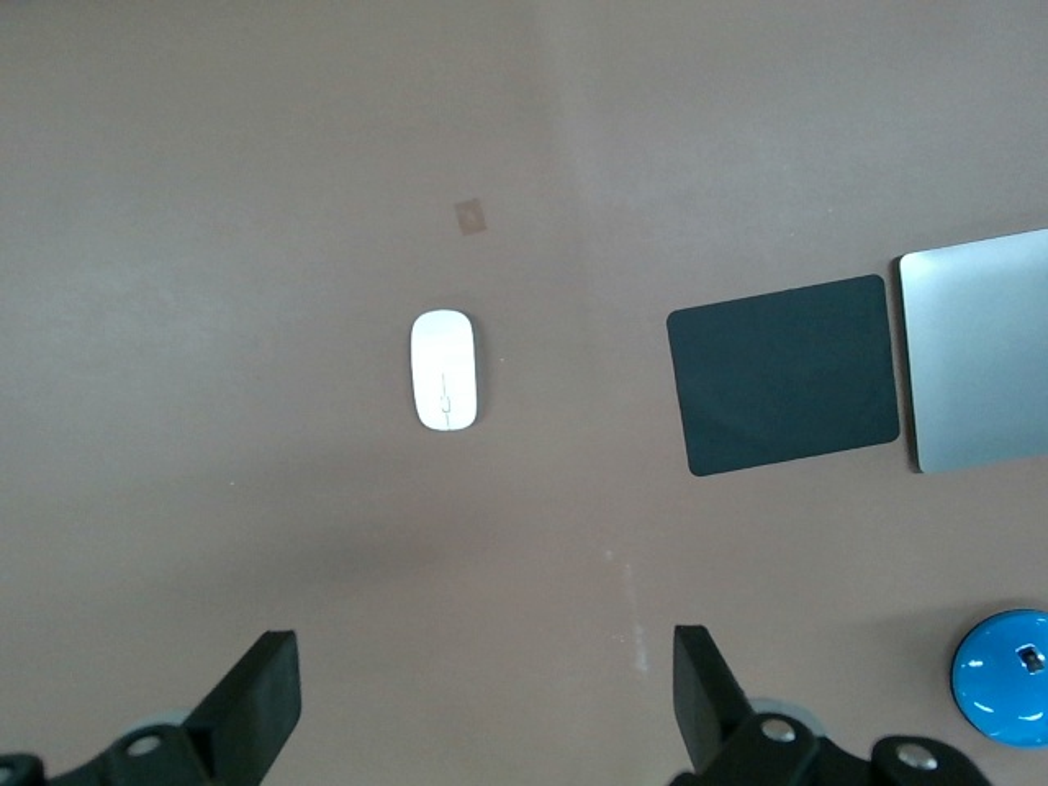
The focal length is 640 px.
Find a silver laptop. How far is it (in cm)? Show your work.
Position in the image: (973, 295)
Endpoints: (972, 243), (993, 461)
Size in the image = √((993 - 972)² + (461 - 243)²) = 219 px
True size ≈ 21.2 cm
Distance = focal length · true size / size in the image = 640 · 21.2 / 219 = 62.0 cm
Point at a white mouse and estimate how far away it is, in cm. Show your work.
Position in the image: (442, 334)
Endpoints: (440, 310), (446, 429)
Size in the image = √((446 - 440)² + (429 - 310)²) = 119 px
True size ≈ 11.2 cm
Distance = focal length · true size / size in the image = 640 · 11.2 / 119 = 60.2 cm
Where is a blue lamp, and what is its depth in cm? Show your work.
Position in the image: (1002, 659)
Endpoints: (999, 614), (999, 740)
Size in the image = 740 - 614 = 126 px
True size ≈ 12.8 cm
Distance = focal length · true size / size in the image = 640 · 12.8 / 126 = 65.0 cm
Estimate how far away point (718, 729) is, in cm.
11.4
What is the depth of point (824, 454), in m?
0.62
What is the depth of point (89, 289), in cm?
59.7
